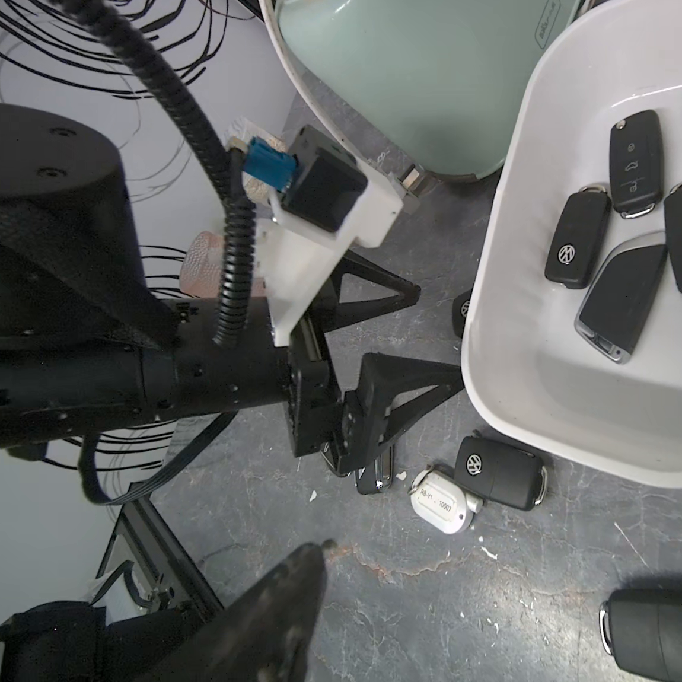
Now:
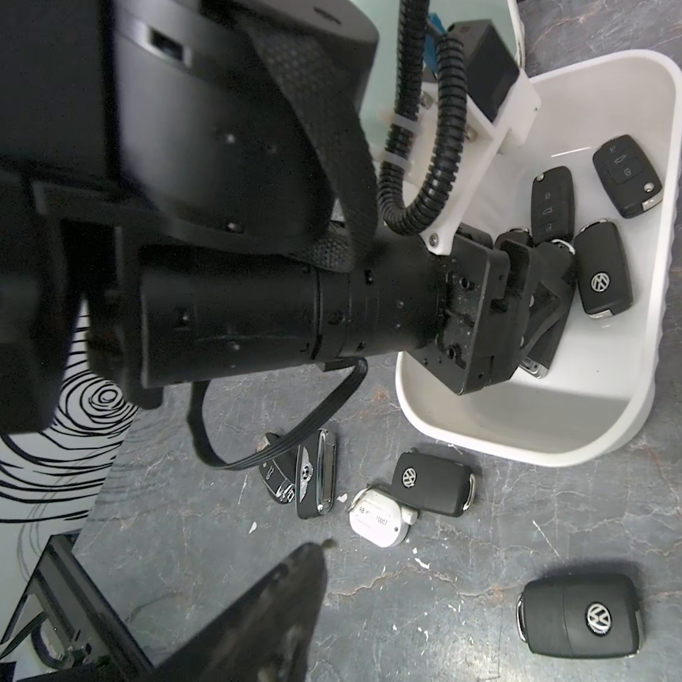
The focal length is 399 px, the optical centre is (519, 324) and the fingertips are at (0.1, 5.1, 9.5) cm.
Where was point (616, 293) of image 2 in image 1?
out of view
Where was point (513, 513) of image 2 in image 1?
[590, 512]
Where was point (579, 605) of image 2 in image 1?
[677, 628]
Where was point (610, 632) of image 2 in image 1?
out of view
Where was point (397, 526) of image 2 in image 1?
[462, 514]
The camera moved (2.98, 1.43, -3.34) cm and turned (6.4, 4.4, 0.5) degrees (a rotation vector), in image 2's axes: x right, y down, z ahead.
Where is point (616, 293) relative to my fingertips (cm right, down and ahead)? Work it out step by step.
Same point in image 1: out of view, so can't triangulate
Depth ~ 25.5 cm
Right of the camera ~ 6.2 cm
Down from the camera ~ -1.8 cm
Offset = (right, down, depth) - fingertips = (6.2, -1.8, 25.5) - (0.1, 5.1, 9.5) = (6.1, -6.9, 16.0) cm
Between the fingers? no
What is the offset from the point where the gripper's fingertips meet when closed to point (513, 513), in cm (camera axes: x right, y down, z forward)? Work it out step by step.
Same point in image 1: (590, 512)
Lens distortion: small
With the camera's turn undone = (590, 512) rotated by (-6.4, -4.4, -0.5) degrees = (564, 567)
Shift in y = 567 - 513 = 54 px
Pixels from centre = 567 - 324 = 243 px
Depth = (focal length * move down - pixels from centre * move ahead) / shift = (399 * 1.43 - 243 * (-3.34)) / 54 = (570.57 - (-811.62)) / 54 = 1382.19 / 54 = 25.6 cm
Right of the camera ~ -0.4 cm
Down from the camera ~ 11.3 cm
Offset = (right, down, depth) - fingertips = (-0.4, 11.3, 25.6) - (0.1, 5.1, 9.5) = (-0.5, 6.2, 16.1) cm
Between the fingers? no
